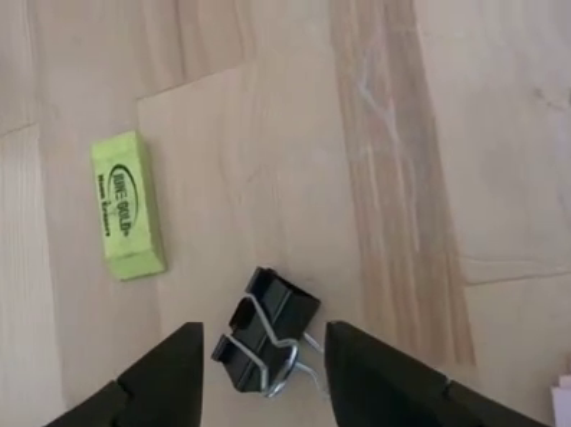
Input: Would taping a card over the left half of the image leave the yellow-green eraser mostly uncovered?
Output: no
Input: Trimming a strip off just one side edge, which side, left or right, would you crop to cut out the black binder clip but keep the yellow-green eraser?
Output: right
